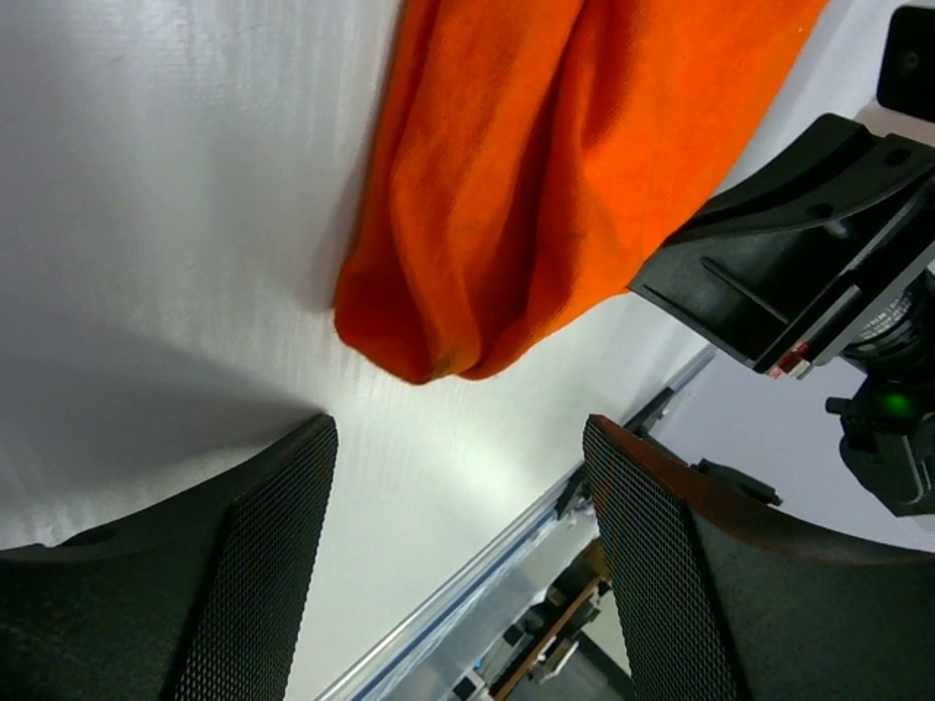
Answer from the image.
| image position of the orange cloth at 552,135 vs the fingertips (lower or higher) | higher |
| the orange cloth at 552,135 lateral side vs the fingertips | right |
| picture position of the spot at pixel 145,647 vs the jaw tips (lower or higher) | lower |
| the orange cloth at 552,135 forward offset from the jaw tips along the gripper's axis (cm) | 3.3 |
